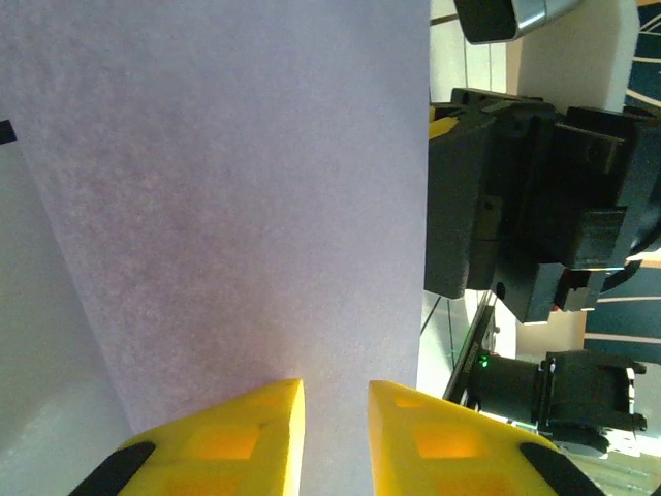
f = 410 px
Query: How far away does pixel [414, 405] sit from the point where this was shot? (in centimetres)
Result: 7.7 centimetres
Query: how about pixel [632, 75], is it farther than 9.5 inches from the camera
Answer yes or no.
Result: yes
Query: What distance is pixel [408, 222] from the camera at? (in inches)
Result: 4.8 inches
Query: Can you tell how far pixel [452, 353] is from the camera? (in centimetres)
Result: 38.7 centimetres
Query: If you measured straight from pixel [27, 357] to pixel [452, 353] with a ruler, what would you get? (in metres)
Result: 0.360 metres
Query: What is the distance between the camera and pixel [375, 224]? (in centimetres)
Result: 11.6 centimetres
